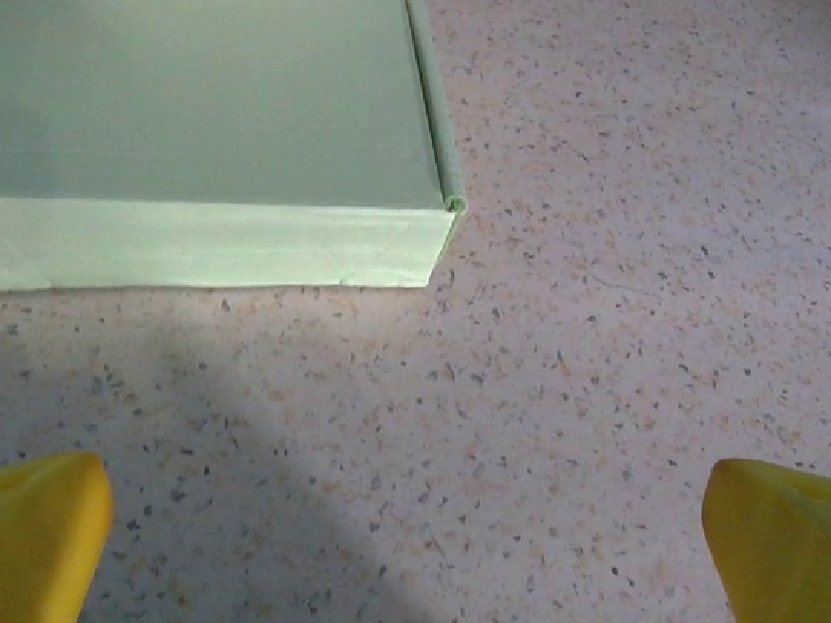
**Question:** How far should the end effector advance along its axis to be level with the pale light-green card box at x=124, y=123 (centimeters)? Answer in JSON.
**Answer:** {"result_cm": 10}

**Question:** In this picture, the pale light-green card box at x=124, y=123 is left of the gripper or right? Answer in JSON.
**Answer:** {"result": "left"}

